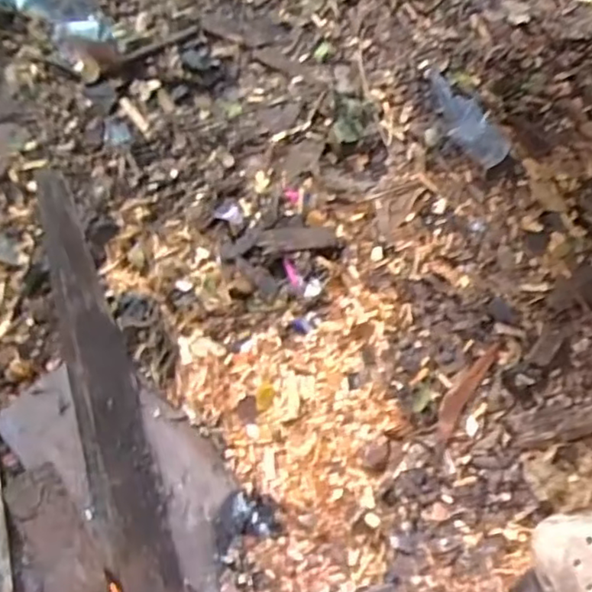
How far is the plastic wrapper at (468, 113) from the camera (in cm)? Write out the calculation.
Edges: (428, 70), (504, 159)
Real size ≈ 14.8 cm
Size in pixels = √((504 − 428)² + (159 − 70)²) = 117 px
Focal length ≈ 590 px
Distance from the camera = focal length × real size ÷ size in pixels = 590 × 14.8 ÷ 117 = 74.6 cm
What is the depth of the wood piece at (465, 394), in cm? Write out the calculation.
Edges: (496, 342), (437, 444)
Real size ≈ 12.9 cm
Size in pixels = √((496 − 437)² + (444 − 342)²) = 118 px
Distance from the camera = focal length × real size ÷ size in pixels = 590 × 12.9 ÷ 118 = 64.5 cm
